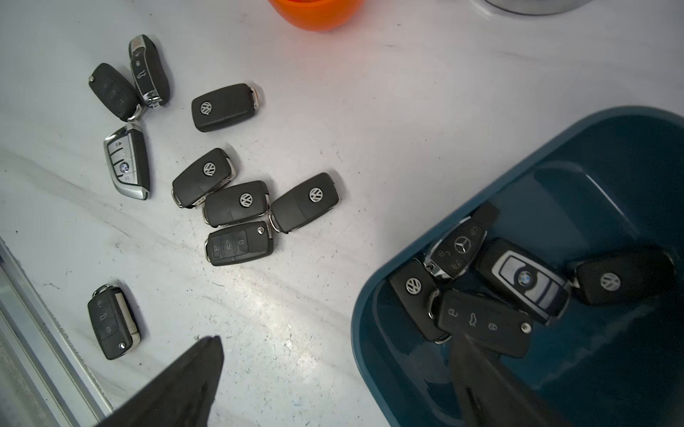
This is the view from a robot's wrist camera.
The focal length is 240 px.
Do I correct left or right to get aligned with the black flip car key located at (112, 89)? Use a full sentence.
Relative to the end effector, the black flip car key located at (112, 89) falls on the left.

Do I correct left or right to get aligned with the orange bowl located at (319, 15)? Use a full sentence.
Relative to the end effector, the orange bowl located at (319, 15) falls on the left.

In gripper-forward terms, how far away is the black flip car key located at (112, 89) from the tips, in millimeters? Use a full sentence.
The forward distance from the fingertips along the tool axis to the black flip car key located at (112, 89) is 222 mm.

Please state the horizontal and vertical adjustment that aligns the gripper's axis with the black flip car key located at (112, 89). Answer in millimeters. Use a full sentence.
The sideways and vertical offset from the gripper's axis to the black flip car key located at (112, 89) is 240 mm to the left and 84 mm up.

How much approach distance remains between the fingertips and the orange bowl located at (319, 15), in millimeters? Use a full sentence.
Depth-wise, along the approach, the orange bowl located at (319, 15) lies in front of the fingers by 182 mm.

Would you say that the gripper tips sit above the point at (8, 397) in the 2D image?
Yes.

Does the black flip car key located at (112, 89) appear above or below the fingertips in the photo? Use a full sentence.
The black flip car key located at (112, 89) appears above the fingertips in the photo.

